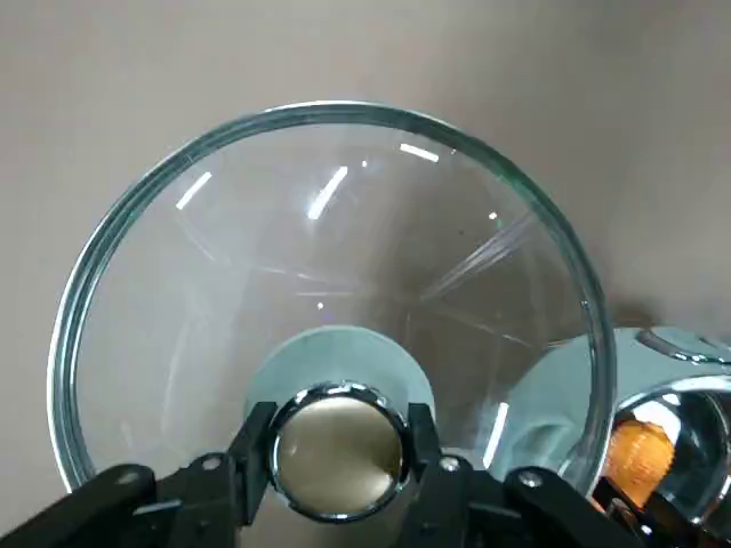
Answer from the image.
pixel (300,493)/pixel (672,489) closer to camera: Pixel (300,493)
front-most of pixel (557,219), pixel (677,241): Pixel (557,219)
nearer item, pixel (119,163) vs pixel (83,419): Pixel (83,419)
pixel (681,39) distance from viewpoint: 40 cm
